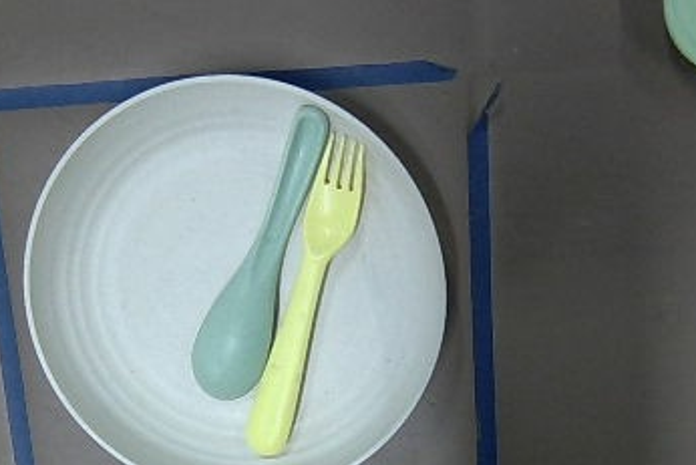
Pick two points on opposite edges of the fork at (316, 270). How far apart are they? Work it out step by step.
Real span ≈ 16.0 cm
Opposite edges: (266, 455), (352, 140)
Span in the image = √((352 - 266)² + (455 - 140)²) = 327 px
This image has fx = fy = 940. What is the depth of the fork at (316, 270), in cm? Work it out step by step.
Distance = focal length × real span / span in the image = 940 × 16.0 / 327 = 46.0 cm
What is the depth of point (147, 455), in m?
0.48
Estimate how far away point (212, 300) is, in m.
0.47
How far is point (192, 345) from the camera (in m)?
0.47
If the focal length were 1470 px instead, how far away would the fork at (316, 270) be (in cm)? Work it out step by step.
Distance = focal length × real span / span in the image = 1470 × 16.0 / 327 = 71.9 cm
